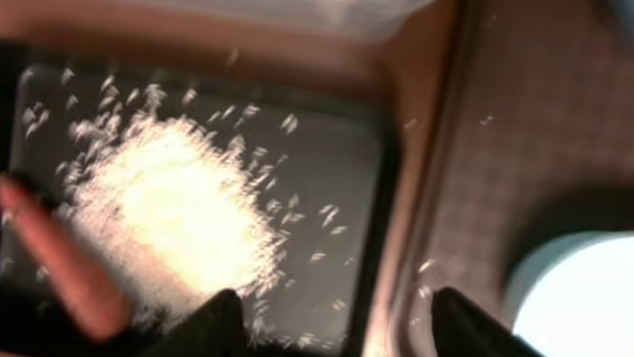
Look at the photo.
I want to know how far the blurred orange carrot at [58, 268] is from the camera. 24.7 cm.
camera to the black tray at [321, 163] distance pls 24.4 cm.
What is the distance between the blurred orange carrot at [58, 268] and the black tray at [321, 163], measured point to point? 18.0 cm.
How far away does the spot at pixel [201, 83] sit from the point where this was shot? 24.5 cm.
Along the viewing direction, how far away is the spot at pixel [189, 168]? 25.3 cm.
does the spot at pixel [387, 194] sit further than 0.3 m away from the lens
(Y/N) N.
